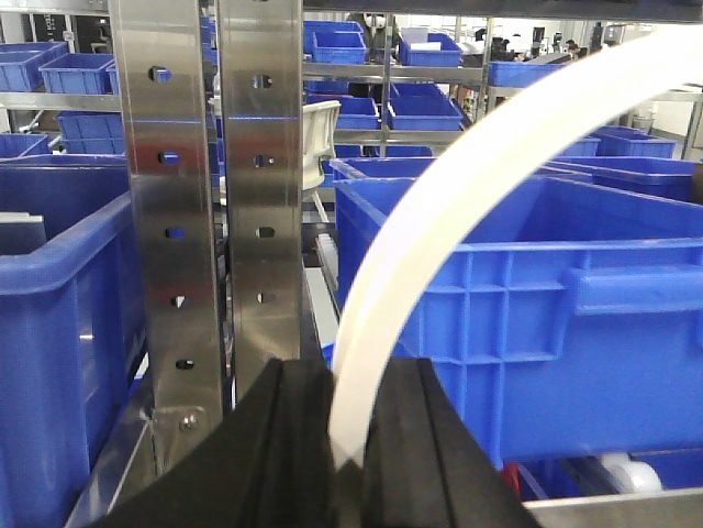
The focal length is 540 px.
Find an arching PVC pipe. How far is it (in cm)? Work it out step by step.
Pixel: (439, 202)
Opposite edges: (334, 380), (640, 37)
Span in the image = √((640 − 334)² + (380 − 37)²) = 460 px
True span ≈ 7.6 cm
Distance from the camera = focal length × true span / span in the image = 540 × 7.6 / 460 = 8.9 cm
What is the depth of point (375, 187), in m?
0.733
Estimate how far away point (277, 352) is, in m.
0.435
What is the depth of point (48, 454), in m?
0.291
